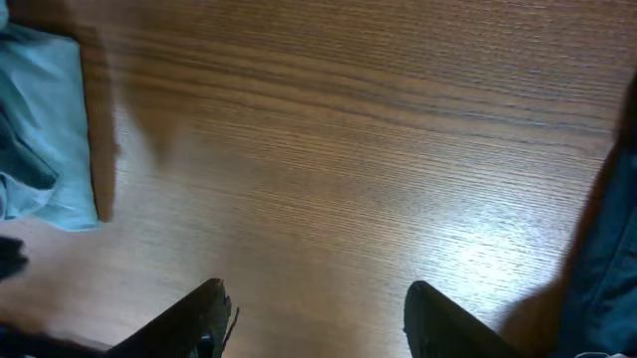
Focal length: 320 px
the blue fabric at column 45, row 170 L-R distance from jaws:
Left by 0.200 meters
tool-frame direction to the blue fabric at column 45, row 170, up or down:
Down
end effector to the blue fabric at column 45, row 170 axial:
0.143 meters
